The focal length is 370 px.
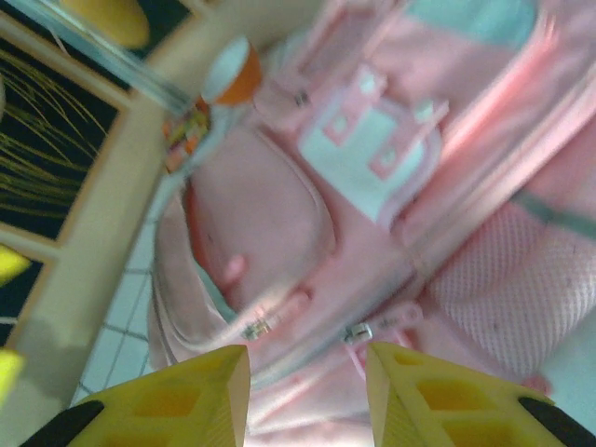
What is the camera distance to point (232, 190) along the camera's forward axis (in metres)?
0.328

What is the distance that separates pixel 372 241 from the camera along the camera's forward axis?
221 mm

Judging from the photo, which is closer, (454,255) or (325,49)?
(454,255)

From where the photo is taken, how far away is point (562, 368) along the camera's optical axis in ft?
0.629

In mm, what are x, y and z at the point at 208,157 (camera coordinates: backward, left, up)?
(-388, 95, 73)

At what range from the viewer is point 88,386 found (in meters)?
0.592

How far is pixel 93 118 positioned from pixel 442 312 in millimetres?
790

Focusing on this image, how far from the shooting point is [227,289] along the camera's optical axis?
0.845ft

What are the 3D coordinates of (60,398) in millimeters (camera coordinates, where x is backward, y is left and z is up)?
(-663, 431, -311)

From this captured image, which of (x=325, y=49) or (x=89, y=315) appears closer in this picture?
(x=325, y=49)

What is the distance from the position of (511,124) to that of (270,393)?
212 mm

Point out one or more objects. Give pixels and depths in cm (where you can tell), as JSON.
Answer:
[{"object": "zip pulls", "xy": [358, 331], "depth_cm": 21.1}, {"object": "mesh side pocket", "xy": [485, 292]}]

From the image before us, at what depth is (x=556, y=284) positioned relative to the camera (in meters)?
0.172

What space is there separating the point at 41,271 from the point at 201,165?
482 millimetres

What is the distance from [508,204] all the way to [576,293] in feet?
0.183

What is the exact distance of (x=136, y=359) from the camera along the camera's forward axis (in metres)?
0.517

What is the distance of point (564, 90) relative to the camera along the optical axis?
0.620ft

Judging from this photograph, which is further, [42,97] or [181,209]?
[42,97]
